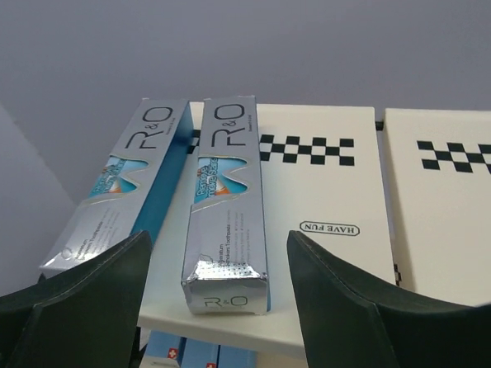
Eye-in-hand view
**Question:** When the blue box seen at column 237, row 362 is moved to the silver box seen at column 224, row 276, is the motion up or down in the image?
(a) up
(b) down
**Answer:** (a) up

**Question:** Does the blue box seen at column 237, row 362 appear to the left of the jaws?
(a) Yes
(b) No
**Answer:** (b) No

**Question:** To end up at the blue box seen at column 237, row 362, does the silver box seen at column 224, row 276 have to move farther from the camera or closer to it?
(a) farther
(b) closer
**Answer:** (a) farther

